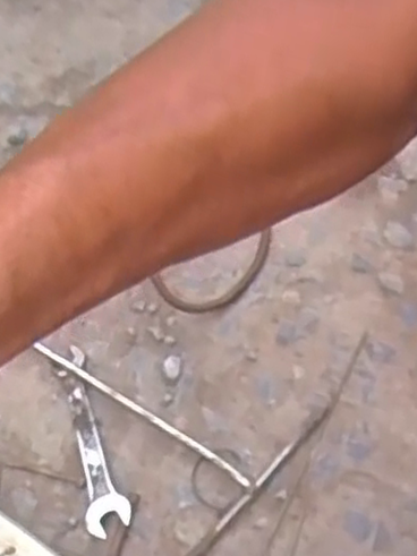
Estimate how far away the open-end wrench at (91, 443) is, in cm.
64.1
